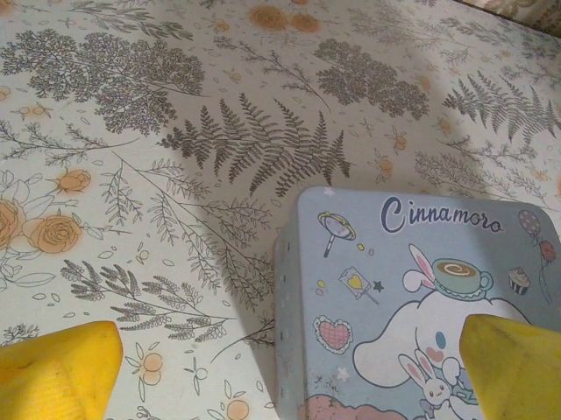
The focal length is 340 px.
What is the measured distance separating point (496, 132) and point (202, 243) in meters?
0.327

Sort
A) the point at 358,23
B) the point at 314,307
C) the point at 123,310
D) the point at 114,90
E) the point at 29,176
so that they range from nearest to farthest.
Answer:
the point at 314,307 → the point at 123,310 → the point at 29,176 → the point at 114,90 → the point at 358,23

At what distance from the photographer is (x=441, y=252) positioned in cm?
19.0

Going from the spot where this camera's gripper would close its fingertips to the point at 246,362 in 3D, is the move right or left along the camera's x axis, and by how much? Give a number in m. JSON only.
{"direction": "left", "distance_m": 0.025}

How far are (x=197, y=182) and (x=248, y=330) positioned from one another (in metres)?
0.114

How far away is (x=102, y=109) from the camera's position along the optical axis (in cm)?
26.6

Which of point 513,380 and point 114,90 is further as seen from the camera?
point 114,90

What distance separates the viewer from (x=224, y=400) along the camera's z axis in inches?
7.97

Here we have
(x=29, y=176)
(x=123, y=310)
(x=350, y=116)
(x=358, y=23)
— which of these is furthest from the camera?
(x=358, y=23)

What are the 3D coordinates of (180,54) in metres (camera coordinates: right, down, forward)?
(-0.093, -0.141, 0.307)

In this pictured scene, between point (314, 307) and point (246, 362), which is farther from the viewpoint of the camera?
point (246, 362)

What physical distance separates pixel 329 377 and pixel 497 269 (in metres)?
0.119

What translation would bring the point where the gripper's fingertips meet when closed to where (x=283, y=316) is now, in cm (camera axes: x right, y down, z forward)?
(-0.2, 2.7, 10.3)

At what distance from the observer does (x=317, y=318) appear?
16.0 centimetres

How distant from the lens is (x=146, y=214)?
239 mm

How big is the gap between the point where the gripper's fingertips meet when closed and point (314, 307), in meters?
0.070

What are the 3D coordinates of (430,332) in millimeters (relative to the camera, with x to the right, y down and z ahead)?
(74, 61, 170)

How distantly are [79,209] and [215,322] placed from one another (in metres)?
0.120

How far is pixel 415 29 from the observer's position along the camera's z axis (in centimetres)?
40.6

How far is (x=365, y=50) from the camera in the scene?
14.47 inches

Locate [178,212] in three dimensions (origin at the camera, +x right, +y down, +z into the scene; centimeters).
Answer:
(-7.5, 0.1, 24.5)

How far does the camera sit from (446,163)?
1.065 feet

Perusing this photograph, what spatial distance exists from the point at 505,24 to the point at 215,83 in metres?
0.418

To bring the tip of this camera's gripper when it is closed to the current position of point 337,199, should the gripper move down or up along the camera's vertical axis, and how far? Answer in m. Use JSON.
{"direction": "up", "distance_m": 0.040}

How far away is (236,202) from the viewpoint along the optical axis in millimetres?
258

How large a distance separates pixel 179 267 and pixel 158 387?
0.072 metres

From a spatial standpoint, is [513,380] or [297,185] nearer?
[513,380]
